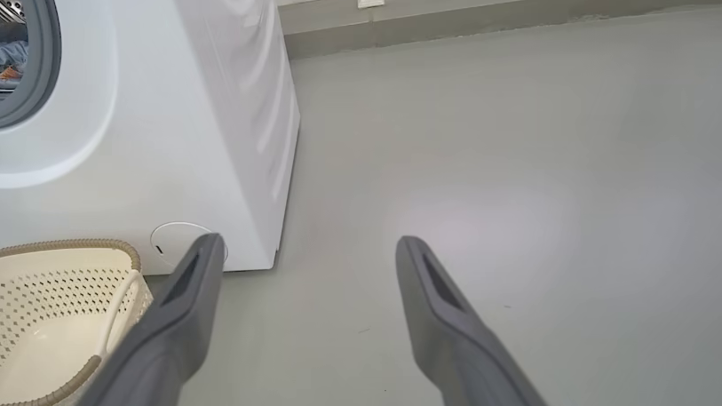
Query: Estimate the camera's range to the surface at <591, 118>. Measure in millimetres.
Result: Estimated at 792 mm.
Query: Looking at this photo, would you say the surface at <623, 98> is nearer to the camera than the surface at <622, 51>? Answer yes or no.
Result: Yes.
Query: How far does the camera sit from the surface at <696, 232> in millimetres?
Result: Estimated at 591 mm.
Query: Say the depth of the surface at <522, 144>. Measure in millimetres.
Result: I'd say 761 mm.
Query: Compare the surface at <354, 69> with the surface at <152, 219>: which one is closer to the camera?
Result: The nearer one is the surface at <152, 219>.
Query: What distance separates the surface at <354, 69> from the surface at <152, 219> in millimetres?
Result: About 688 mm.
